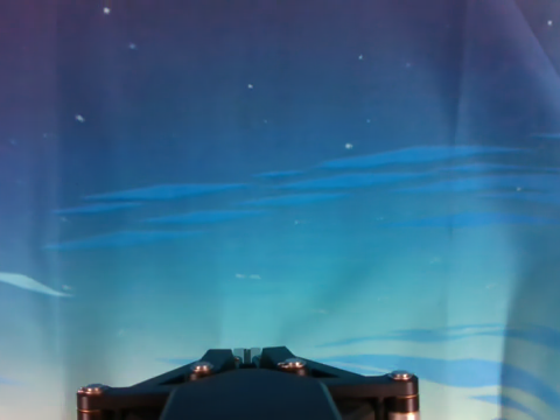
I'd like the distance from the camera to the spot at (228, 242).
A. 18.5 centimeters B. 29.6 centimeters
B.
I'd like the distance from the camera to the spot at (197, 350).
A. 7.2 centimeters B. 14.6 centimeters C. 29.9 centimeters
C.
I'd like the distance from the camera to the spot at (68, 63).
A. 41.4 centimeters B. 27.9 centimeters C. 18.9 centimeters D. 12.7 centimeters
B.
I'd like the distance from the camera to the spot at (345, 238).
A. 65.5 centimeters B. 30.1 centimeters
B.
I'd like the distance from the camera to the spot at (273, 64).
A. 28.9 centimeters B. 42.8 centimeters
A.
I'd like the distance from the camera to the spot at (68, 180).
A. 19.2 centimeters B. 12.9 centimeters C. 28.5 centimeters
C.
What is the depth value of the spot at (312, 221)?
A. 29.9 centimeters B. 141.7 centimeters C. 65.1 centimeters
A.
I'd like to know the distance between the spot at (345, 238) and the spot at (68, 180).
A. 140.7 centimeters B. 67.8 centimeters C. 32.7 centimeters D. 15.8 centimeters
D.
